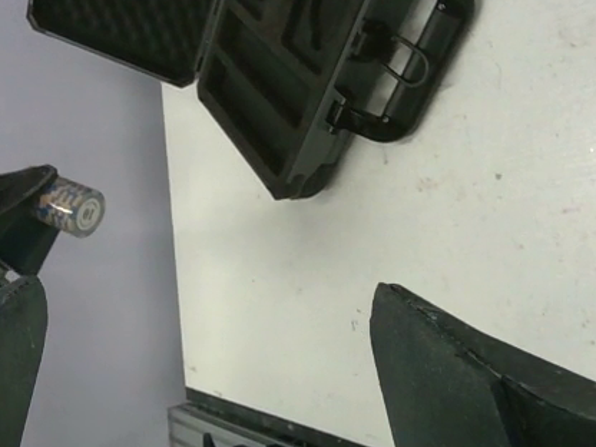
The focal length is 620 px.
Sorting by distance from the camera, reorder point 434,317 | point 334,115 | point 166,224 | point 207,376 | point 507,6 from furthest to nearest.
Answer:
point 166,224 > point 207,376 > point 334,115 > point 507,6 > point 434,317

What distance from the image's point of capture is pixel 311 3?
53.1 cm

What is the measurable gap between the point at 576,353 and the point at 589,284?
0.045 m

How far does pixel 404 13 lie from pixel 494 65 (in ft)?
0.267

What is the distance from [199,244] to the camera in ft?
2.662

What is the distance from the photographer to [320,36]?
53.8 cm

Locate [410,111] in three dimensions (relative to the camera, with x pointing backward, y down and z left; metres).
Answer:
(-0.491, -0.087, -0.085)

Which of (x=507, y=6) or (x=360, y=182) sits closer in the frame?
(x=507, y=6)

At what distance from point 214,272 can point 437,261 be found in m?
0.361

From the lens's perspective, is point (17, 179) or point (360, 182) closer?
point (17, 179)

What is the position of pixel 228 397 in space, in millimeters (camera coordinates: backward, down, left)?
(-772, 216, 88)

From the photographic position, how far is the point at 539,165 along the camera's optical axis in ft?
1.400

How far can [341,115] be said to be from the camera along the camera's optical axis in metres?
0.514

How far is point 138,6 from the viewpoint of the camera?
659 millimetres

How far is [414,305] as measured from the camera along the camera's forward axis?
124mm

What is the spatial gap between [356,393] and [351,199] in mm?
177

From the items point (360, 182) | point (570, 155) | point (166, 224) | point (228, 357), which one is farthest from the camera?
point (166, 224)

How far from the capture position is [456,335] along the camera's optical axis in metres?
0.109

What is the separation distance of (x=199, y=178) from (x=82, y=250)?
0.204m

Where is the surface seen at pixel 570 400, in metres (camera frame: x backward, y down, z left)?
(-0.082, 0.022, -0.033)

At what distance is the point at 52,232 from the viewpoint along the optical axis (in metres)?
0.486

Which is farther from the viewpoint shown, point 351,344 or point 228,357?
point 228,357

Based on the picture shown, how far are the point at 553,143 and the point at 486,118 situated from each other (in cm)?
5.4
